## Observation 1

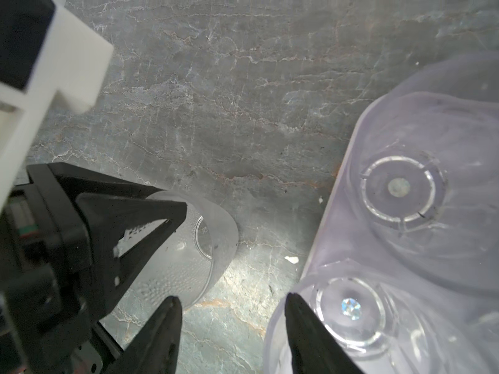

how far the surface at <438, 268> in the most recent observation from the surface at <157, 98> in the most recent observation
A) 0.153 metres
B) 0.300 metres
B)
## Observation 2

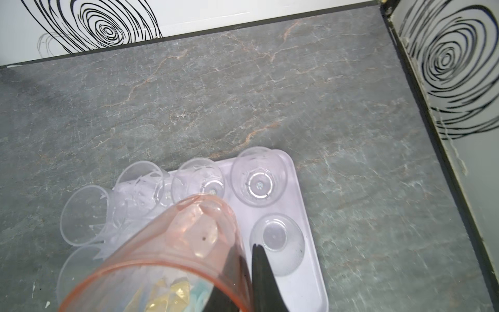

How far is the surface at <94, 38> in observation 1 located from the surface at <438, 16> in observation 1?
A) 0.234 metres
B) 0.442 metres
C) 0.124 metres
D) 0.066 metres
A)
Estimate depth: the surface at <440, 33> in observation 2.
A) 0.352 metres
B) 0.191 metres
A)
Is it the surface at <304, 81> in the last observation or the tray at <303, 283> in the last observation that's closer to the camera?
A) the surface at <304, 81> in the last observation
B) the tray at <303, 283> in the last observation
B)
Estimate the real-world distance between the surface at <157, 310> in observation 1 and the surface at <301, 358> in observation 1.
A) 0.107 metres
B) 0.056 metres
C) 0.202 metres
B)
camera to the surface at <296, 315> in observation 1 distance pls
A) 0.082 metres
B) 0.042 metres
A)
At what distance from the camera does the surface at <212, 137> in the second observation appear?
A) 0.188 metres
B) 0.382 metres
B)
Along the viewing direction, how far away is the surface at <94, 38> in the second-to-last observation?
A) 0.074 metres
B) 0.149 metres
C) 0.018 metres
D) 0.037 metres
A)
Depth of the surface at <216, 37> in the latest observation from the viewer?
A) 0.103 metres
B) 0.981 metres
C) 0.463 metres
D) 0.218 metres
C)
